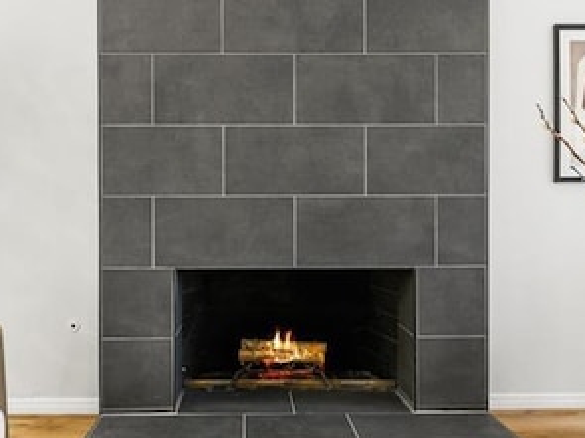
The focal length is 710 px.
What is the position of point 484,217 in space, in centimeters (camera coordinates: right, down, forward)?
(79, -1, 298)

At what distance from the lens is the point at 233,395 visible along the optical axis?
3.07 metres

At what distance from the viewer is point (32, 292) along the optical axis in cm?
306

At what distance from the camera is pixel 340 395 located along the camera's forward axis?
10.2 feet

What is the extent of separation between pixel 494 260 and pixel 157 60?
1.70 meters

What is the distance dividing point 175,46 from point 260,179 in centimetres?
65

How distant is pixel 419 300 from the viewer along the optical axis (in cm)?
296

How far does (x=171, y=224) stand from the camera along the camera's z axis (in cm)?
289

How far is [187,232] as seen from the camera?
114 inches

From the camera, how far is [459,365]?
9.75ft

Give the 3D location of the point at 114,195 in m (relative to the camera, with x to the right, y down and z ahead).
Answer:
(-0.73, -0.10, 2.86)

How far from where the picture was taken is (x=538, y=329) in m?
3.25

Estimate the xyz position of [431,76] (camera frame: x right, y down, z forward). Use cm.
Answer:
(56, -59, 293)

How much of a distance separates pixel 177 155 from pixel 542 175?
1605 millimetres

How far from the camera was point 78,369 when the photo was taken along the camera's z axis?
3.10m

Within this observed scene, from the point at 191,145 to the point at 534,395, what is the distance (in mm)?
1879

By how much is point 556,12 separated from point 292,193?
142cm

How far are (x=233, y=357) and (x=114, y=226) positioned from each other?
2.87 ft
